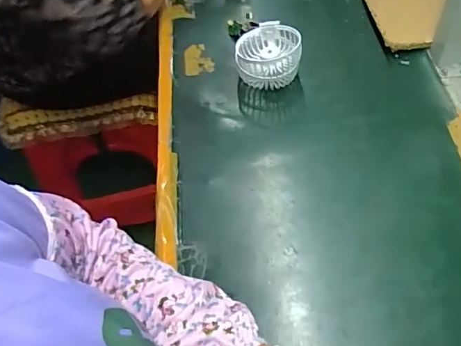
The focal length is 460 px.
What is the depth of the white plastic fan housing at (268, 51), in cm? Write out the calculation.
Opposite edges: (268, 21), (268, 89)
Actual span ≈ 9.7 cm
Span in pixels = 89 − 21 = 68 px
Distance = focal length × actual span ÷ span in pixels = 460 × 9.7 ÷ 68 = 65.6 cm
